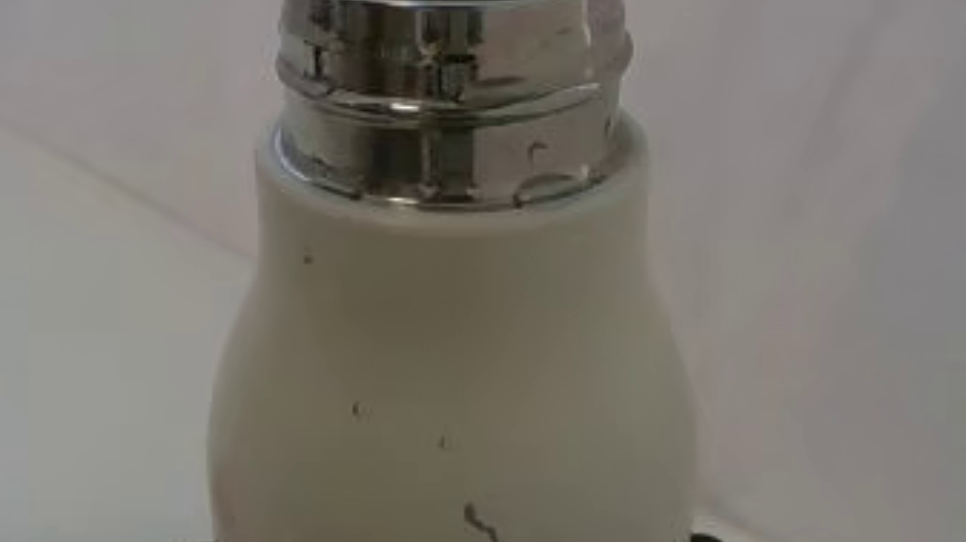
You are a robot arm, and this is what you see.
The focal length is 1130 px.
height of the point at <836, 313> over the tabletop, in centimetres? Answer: It's 11.6 cm up.
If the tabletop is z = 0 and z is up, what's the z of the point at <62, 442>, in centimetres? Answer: It's 0.0 cm up.
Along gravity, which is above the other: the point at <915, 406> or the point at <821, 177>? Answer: It's the point at <821, 177>.
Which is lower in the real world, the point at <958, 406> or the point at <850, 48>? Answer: The point at <958, 406> is lower.
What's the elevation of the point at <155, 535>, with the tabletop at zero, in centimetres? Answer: It's 0.0 cm up.
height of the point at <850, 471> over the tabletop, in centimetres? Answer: It's 5.3 cm up.
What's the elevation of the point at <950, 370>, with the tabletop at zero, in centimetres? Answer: Its height is 11.3 cm.
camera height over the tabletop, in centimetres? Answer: The camera is at 28.5 cm.
